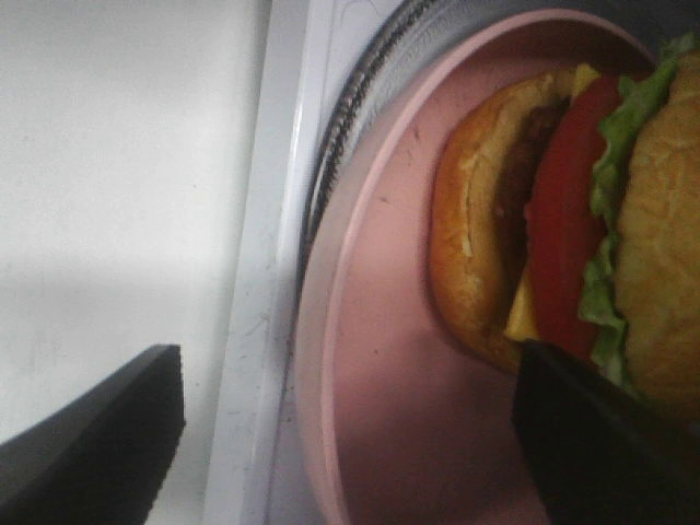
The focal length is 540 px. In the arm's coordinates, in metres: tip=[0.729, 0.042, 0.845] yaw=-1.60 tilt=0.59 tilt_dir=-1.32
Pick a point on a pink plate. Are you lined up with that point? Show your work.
Pink plate: pixel (383, 362)
Spot straight below the gripper: (307, 353)
Offset right in the picture ≈ 0.036 m
Offset up in the picture ≈ -0.017 m
Picture right, in the arm's axes = (cos(yaw), sin(yaw)) = (cos(-1.60), sin(-1.60)) = (-0.029, -1.000)
Picture up, in the arm's axes = (-sin(yaw), cos(yaw)) = (1.000, -0.029)
Move = offset right × picture right + offset up × picture up = 0.036 × (-0.029, -1.000) + (-0.017) × (1.000, -0.029) = (-0.018, -0.036) m
New position = tip + move = (0.729, 0.042) + (-0.018, -0.036) = (0.711, 0.006) m
Length of the move = √((-0.018)² + (-0.036)²) = 0.040 m
Lined up (within 0.02 m)? 0.040 ≥ 0.02, so no
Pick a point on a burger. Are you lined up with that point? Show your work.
Burger: pixel (569, 219)
Spot straight below the gripper: (307, 353)
Offset right in the picture ≈ 0.053 m
Offset up in the picture ≈ 0.034 m
Picture right, in the arm's axes = (cos(yaw), sin(yaw)) = (cos(-1.60), sin(-1.60)) = (-0.029, -1.000)
Picture up, in the arm's axes = (-sin(yaw), cos(yaw)) = (1.000, -0.029)
Move = offset right × picture right + offset up × picture up = 0.053 × (-0.029, -1.000) + 0.034 × (1.000, -0.029) = (0.032, -0.054) m
New position = tip + move = (0.729, 0.042) + (0.032, -0.054) = (0.761, -0.012) m
Length of the move = √(0.032² + (-0.054)²) = 0.063 m
Lined up (within 0.02 m)? 0.063 ≥ 0.02, so no
